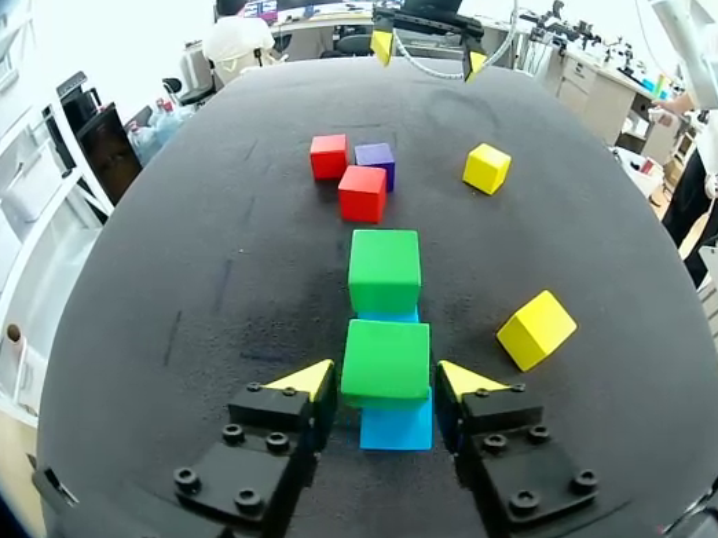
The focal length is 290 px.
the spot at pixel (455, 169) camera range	25.5 centimeters
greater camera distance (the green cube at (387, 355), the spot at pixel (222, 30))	the spot at pixel (222, 30)
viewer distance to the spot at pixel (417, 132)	29.9 centimeters
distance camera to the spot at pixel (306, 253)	20.5 centimeters
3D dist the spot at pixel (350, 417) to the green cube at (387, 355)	6.4 centimeters
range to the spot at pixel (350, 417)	13.9 centimeters
